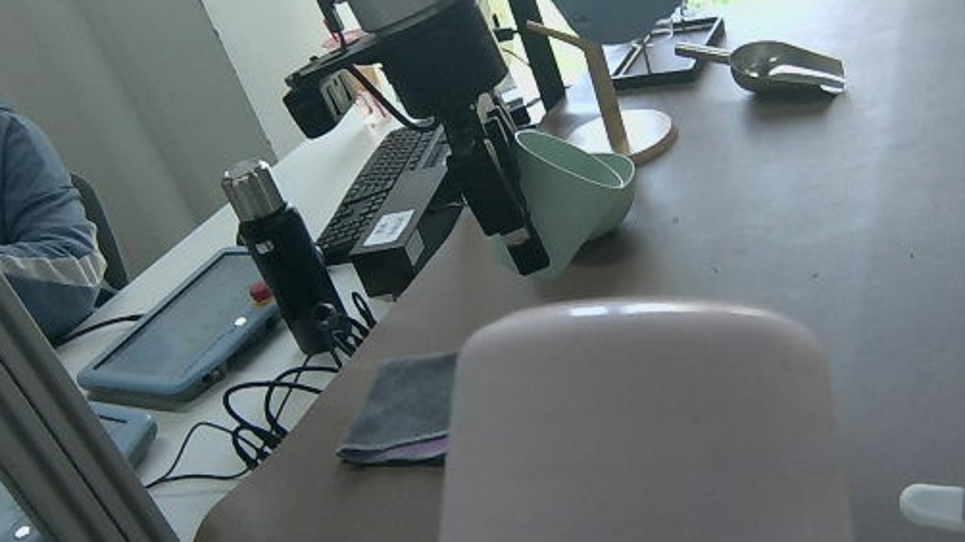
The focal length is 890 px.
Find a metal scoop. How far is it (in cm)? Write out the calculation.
Position in the image: (762, 66)
Edge pixels: (759, 93), (760, 41)
Span in the image = sqrt((760 - 759)**2 + (93 - 41)**2) = 52 px
Real span ~ 7.5 cm
Depth = focal length * real span / span in the image = 890 * 7.5 / 52 = 128.4 cm
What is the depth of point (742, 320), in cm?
9.1
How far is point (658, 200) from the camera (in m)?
1.078
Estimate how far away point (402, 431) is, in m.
0.808
